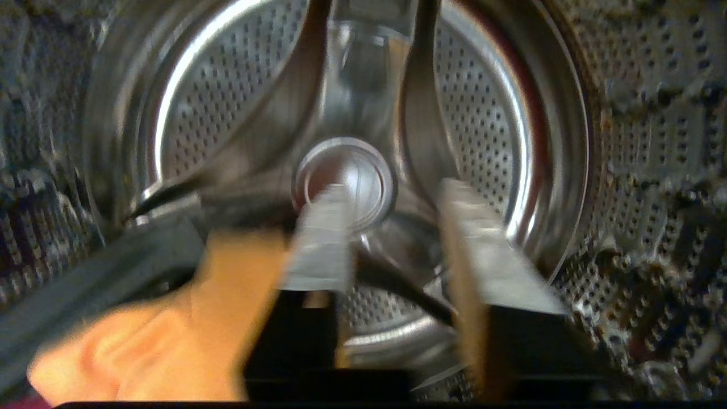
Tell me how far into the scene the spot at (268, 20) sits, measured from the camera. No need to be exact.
42 cm

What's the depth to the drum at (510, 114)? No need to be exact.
43 cm

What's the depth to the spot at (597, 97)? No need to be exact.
37 cm

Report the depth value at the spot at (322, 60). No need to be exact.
42 cm

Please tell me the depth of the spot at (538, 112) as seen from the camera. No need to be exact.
42 cm

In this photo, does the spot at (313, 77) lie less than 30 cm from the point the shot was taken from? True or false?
false

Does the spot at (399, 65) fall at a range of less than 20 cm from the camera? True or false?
false

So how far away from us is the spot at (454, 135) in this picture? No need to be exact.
45 cm

